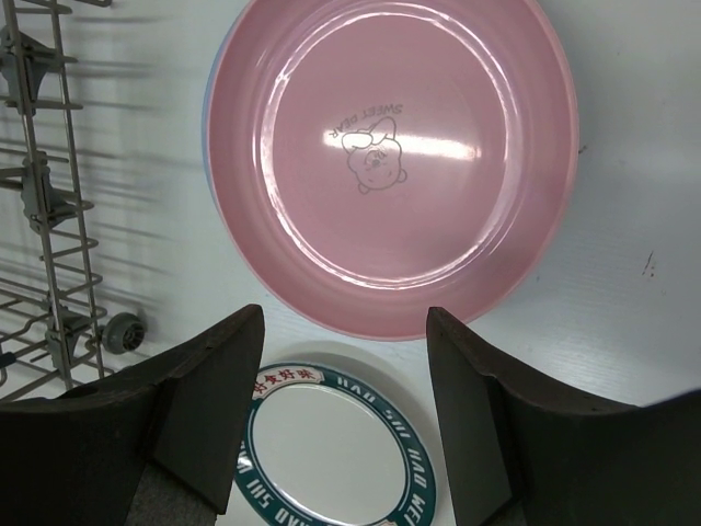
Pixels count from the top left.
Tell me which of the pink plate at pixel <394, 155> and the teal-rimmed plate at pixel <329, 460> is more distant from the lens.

the teal-rimmed plate

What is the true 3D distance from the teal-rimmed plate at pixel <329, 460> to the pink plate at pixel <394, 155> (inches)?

9.6 inches

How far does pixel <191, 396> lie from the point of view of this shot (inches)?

3.4 inches

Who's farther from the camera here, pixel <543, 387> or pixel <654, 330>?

pixel <654, 330>

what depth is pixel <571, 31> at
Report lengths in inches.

8.5 inches

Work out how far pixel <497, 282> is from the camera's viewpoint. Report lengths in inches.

8.6 inches

